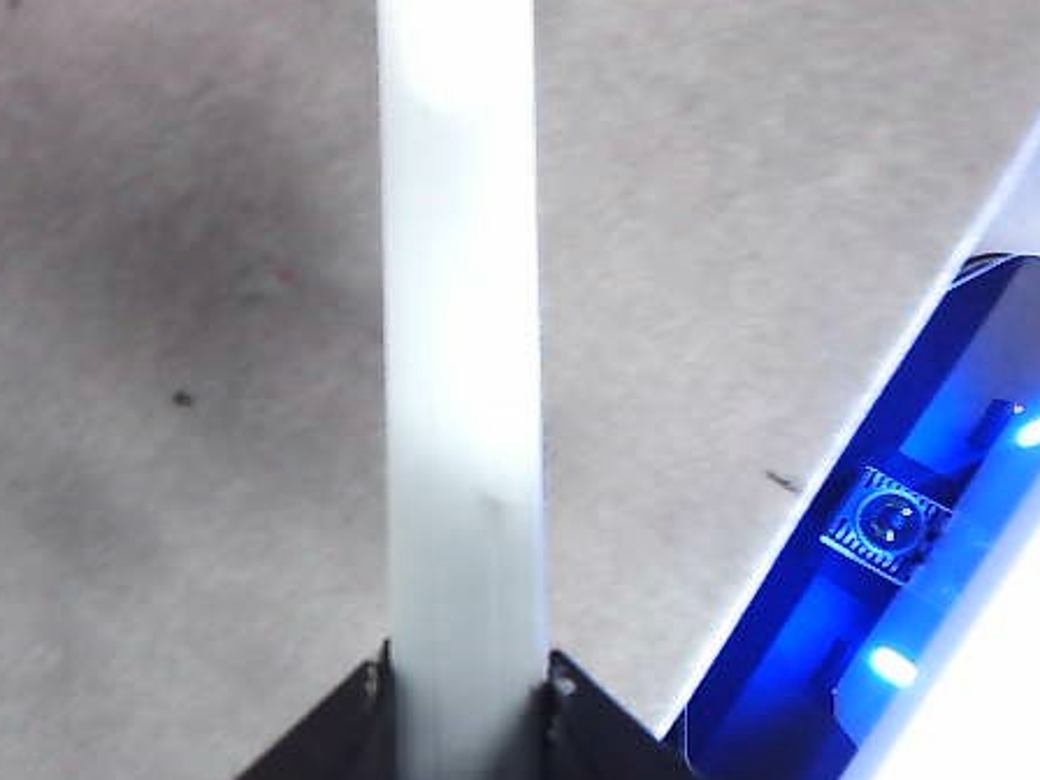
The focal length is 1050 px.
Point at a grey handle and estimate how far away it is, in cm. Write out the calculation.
Position in the image: (463, 381)
Edges: (385, 474), (541, 472)
Span in pixels = sqrt((541 - 385)^2 + (474 - 472)^2) = 156 px
Actual span ≈ 1.7 cm
Depth = focal length * actual span / span in pixels = 1050 * 1.7 / 156 = 11.4 cm
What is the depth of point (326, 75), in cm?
28.1
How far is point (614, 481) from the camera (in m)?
0.27
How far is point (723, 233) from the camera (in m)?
0.27
